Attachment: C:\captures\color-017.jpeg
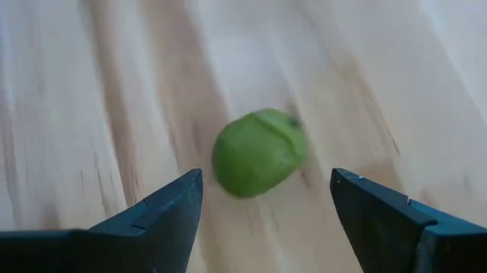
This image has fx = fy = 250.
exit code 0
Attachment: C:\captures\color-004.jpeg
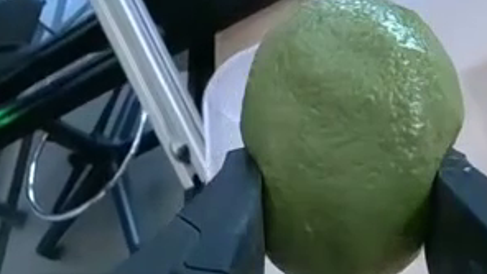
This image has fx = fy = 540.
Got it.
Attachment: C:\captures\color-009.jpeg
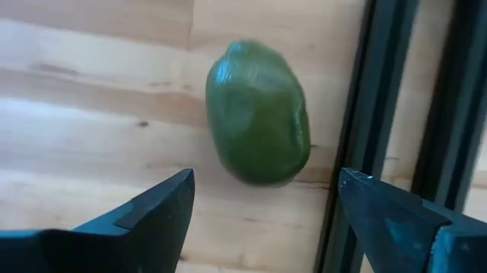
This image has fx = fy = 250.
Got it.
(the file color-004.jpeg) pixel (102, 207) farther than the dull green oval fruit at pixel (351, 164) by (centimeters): 162.6
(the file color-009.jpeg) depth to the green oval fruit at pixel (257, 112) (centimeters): 10.6
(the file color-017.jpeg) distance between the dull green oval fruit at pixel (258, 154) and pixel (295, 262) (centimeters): 7.0
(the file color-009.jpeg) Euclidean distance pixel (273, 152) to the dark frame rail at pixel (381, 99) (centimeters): 7.6
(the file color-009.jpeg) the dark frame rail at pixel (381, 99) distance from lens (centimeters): 14.0
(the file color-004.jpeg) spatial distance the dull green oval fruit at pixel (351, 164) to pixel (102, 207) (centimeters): 169.6
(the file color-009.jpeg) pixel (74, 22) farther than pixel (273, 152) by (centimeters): 2.9
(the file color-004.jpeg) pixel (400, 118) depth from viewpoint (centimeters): 8.8
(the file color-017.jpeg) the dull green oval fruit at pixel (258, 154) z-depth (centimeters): 12.5
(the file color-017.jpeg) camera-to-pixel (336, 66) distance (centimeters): 15.4
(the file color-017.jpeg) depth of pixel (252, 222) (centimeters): 15.1
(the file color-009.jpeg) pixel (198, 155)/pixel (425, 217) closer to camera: pixel (425, 217)
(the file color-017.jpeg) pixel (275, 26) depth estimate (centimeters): 16.6
